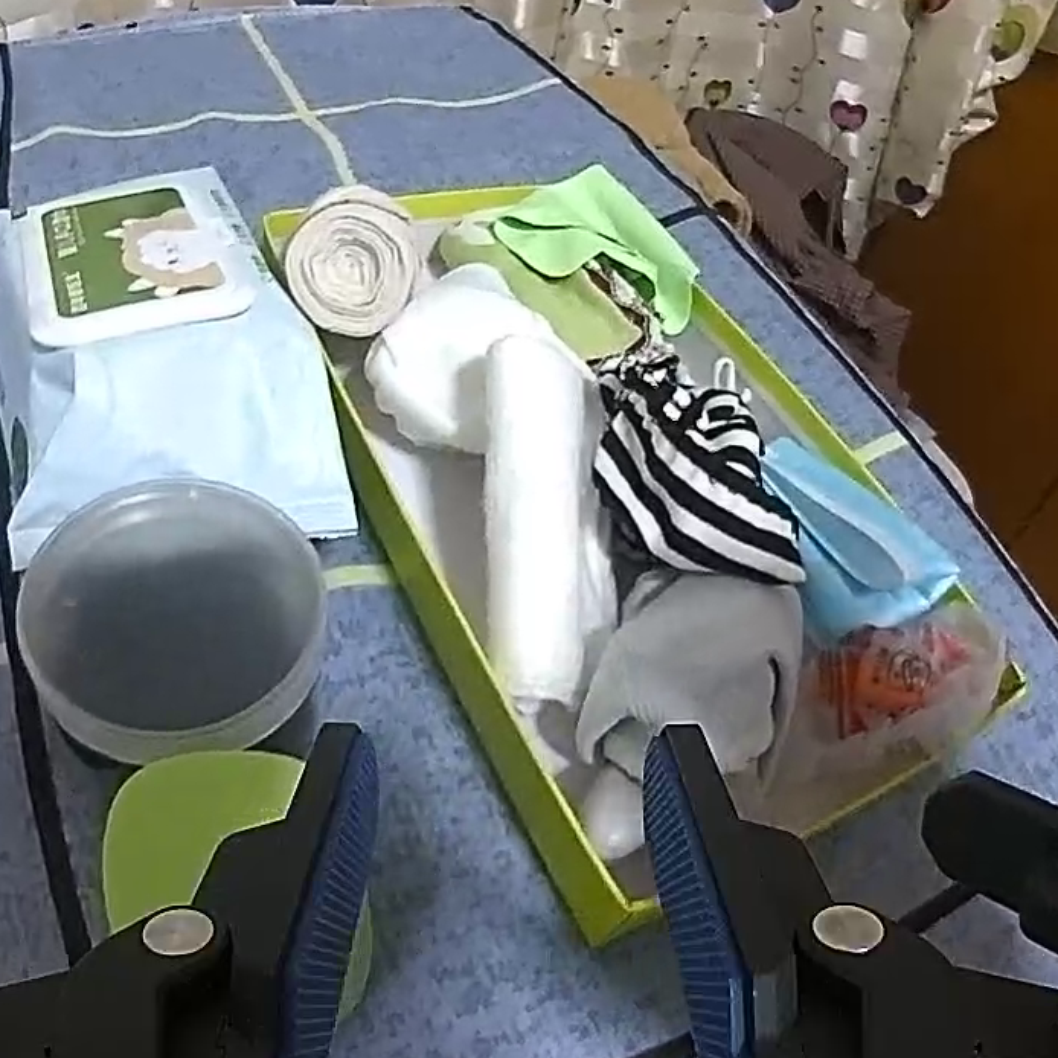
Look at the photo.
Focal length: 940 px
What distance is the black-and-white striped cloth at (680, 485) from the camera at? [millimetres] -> Roughly 235 millimetres from the viewpoint.
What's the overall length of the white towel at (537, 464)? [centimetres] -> Best guess, 10.1 centimetres.
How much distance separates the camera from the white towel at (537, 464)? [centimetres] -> 25.2 centimetres.
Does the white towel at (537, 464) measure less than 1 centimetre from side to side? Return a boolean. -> false
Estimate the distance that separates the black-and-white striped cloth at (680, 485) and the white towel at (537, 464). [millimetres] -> Just about 40 millimetres.
